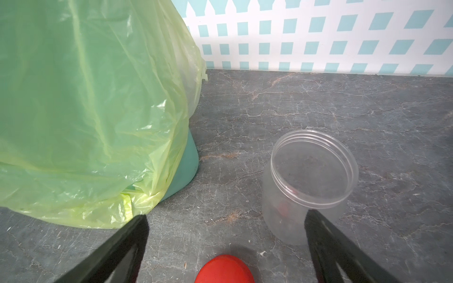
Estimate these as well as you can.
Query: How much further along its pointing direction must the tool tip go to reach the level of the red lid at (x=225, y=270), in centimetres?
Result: 3.1 centimetres.
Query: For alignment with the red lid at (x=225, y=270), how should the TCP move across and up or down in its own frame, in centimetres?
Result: 0.2 centimetres to the right, 10.9 centimetres down.
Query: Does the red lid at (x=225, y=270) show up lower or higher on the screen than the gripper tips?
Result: Lower.
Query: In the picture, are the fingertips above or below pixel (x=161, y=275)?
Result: Above.
